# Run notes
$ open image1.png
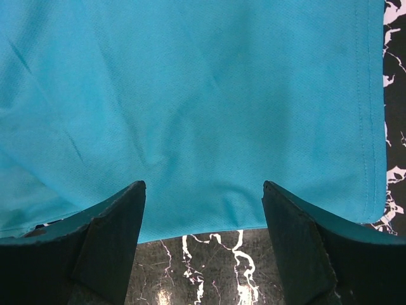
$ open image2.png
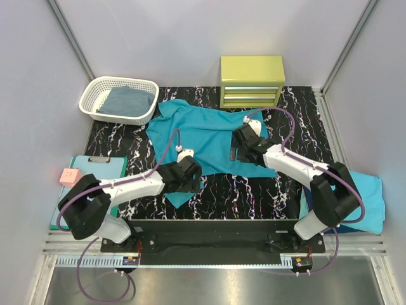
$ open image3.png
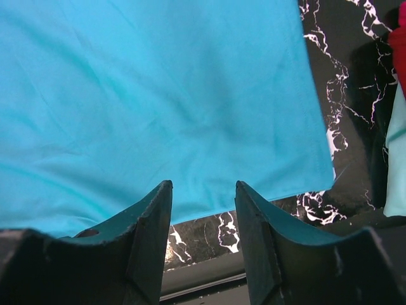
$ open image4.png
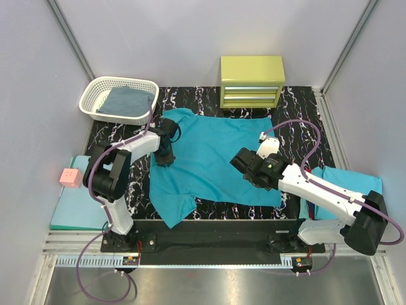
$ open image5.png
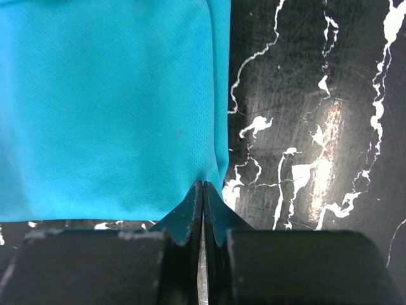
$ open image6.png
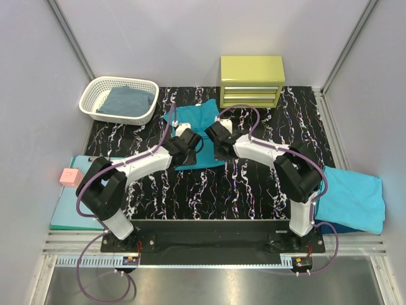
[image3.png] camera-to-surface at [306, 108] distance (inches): 10.5
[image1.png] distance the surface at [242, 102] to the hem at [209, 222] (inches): 4.1
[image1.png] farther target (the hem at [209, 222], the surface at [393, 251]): hem at [209, 222]
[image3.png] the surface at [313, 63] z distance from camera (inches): 10.3
